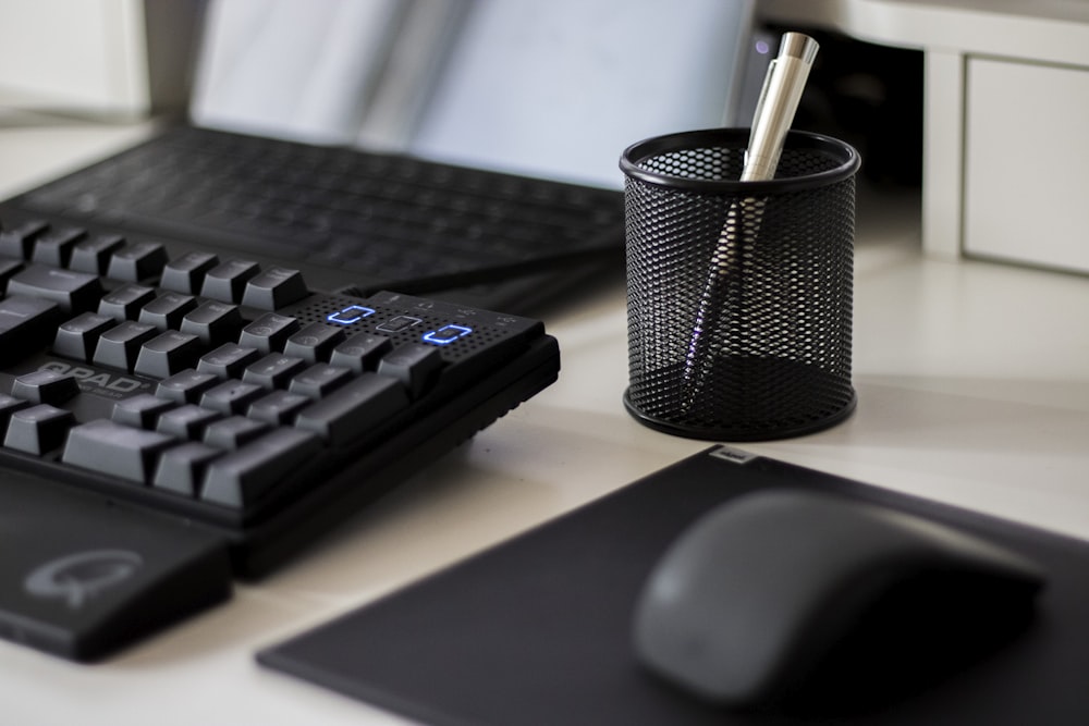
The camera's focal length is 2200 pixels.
Question: Which is physically bigger? the silver pen @ (x=748, y=209) or the pen holder rim @ (x=737, y=142)
Answer: The silver pen

Question: From this photo, how wide is the computer mouse @ (x=823, y=601)? I need it in millimetres.
Answer: 53 millimetres

Question: Find the true width of the black mesh pen holder @ (x=738, y=285). I need it in millimetres.
Answer: 99 millimetres

Question: Which is at less depth: the silver pen @ (x=748, y=209) or the computer mouse @ (x=823, y=601)?
Answer: The computer mouse

Question: Please estimate the real-world length of the computer mouse @ (x=823, y=601), taking its longest visible dimension. I need it in millimetres.
Answer: 102 millimetres

Question: Do you think the pen holder rim @ (x=737, y=142) or the keyboard key @ (x=258, y=467) is closer to the camera?
Answer: The keyboard key

